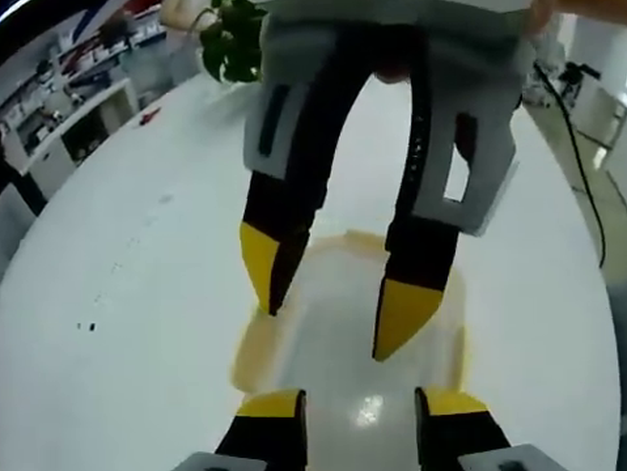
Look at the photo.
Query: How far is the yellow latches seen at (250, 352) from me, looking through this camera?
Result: Roughly 0.213 m from the viewpoint.
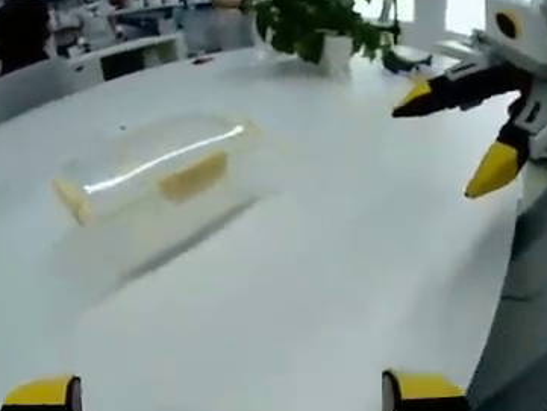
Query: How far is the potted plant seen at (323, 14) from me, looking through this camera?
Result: Roughly 0.710 m from the viewpoint.
